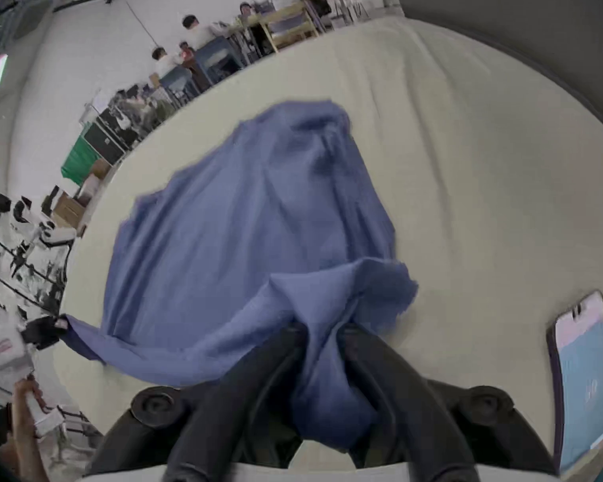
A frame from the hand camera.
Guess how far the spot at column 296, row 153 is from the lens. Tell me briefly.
The distance from the camera to the spot at column 296, row 153 is 11.7 inches.

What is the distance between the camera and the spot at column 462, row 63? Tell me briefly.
The camera is separated from the spot at column 462, row 63 by 11.3 inches.

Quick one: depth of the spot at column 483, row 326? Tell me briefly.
The spot at column 483, row 326 appears at a camera distance of 5.6 inches.

